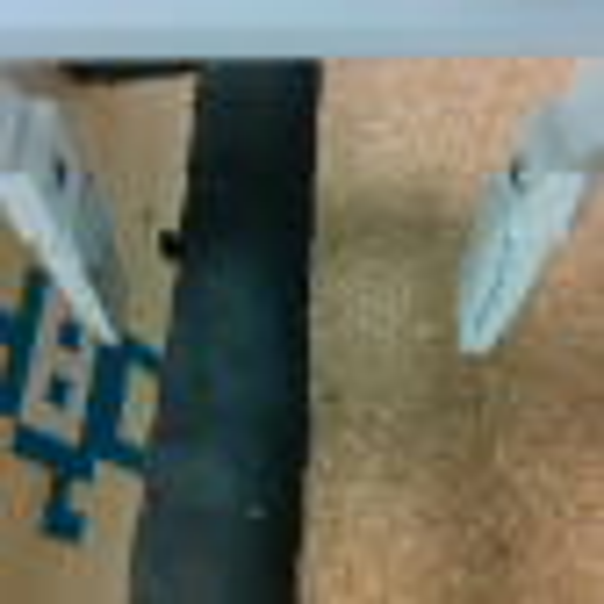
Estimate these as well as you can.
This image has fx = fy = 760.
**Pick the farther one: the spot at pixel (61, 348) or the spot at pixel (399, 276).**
spot at pixel (399, 276)

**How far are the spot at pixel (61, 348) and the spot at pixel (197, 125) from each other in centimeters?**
7.6

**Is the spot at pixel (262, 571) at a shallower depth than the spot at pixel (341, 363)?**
yes

